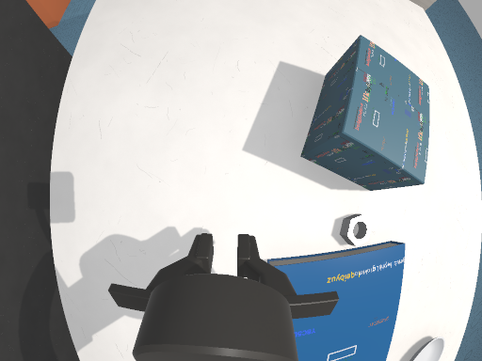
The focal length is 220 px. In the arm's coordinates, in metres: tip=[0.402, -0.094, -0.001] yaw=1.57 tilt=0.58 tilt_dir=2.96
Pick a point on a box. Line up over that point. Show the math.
Box: pixel (371, 120)
Spot straight below the gripper: (223, 235)
Offset right in the picture ≈ 0.090 m
Offset up in the picture ≈ 0.078 m
Picture right, in the arm's axes = (cos(yaw), sin(yaw)) = (cos(1.57), sin(1.57)) = (0.001, 1.000)
Picture up, in the arm's axes = (-sin(yaw), cos(yaw)) = (-1.000, 0.001)
Move = offset right * picture right + offset up * picture up = 0.090 * (0.001, 1.000) + 0.078 * (-1.000, 0.001) = (-0.078, 0.090) m
Goal = tip + move = (0.402, -0.094) + (-0.078, 0.090) = (0.324, -0.004) m
Distance to move = sqrt((-0.078)^2 + 0.090^2) = 0.119 m
Lined up before the move (within 0.02 m)? 0.119 >= 0.02, so no
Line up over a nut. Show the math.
Nut: pixel (361, 231)
Spot straight below the gripper: (223, 235)
Offset right in the picture ≈ 0.126 m
Offset up in the picture ≈ -0.001 m
Picture right, in the arm's axes = (cos(yaw), sin(yaw)) = (cos(1.57), sin(1.57)) = (0.001, 1.000)
Picture up, in the arm's axes = (-sin(yaw), cos(yaw)) = (-1.000, 0.001)
Move = offset right * picture right + offset up * picture up = 0.126 * (0.001, 1.000) + (-0.001) * (-1.000, 0.001) = (0.001, 0.126) m
Goal = tip + move = (0.402, -0.094) + (0.001, 0.126) = (0.403, 0.032) m
Distance to move = sqrt(0.001^2 + 0.126^2) = 0.126 m
Lined up before the move (within 0.02 m)? 0.126 >= 0.02, so no
